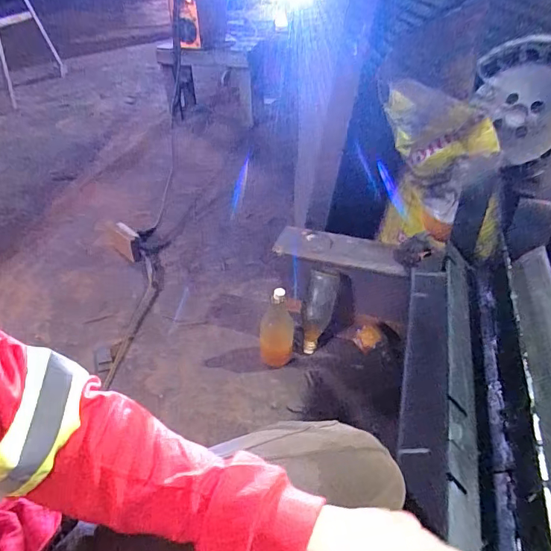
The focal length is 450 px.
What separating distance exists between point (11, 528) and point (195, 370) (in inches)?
22.04

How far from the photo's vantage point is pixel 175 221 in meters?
1.363

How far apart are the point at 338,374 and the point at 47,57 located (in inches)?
95.72

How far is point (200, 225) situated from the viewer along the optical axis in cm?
136.5

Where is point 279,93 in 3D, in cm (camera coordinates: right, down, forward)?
(1.9, -76.7, 195.8)

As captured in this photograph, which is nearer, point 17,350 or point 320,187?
point 17,350

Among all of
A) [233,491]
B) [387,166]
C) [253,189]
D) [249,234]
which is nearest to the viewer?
[233,491]

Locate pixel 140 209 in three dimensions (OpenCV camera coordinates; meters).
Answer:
(-0.421, -0.203, 1.423)

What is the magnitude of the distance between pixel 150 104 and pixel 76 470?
82.42 inches

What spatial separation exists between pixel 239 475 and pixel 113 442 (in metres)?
0.090

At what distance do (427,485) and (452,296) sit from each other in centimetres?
31.5

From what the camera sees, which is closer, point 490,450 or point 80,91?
point 490,450

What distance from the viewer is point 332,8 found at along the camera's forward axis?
116.7 centimetres

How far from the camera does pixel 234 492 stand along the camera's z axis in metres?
0.285

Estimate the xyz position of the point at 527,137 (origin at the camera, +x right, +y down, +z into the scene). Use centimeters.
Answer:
(68.9, -37.5, 125.5)

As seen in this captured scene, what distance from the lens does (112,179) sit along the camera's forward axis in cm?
153.9

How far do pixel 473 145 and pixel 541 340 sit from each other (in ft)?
1.670

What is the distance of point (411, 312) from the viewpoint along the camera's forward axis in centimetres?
73.9

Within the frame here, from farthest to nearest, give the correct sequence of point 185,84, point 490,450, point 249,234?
point 185,84 > point 249,234 > point 490,450

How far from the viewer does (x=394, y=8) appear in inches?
39.84

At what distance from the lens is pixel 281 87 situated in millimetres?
1945

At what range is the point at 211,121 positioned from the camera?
202.8 centimetres

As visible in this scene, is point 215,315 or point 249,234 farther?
point 249,234
